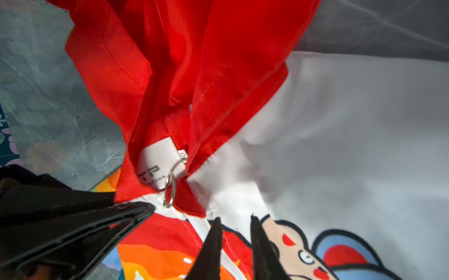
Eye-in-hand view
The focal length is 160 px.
The side of the gripper that the white label @ column 157, row 167 is on is the left.
Depth-wise, along the approach, the white label @ column 157, row 167 lies in front of the fingers by 23mm.
In the tool frame, the up-or-down offset from the tool line to the white label @ column 157, row 167 is 24mm up.
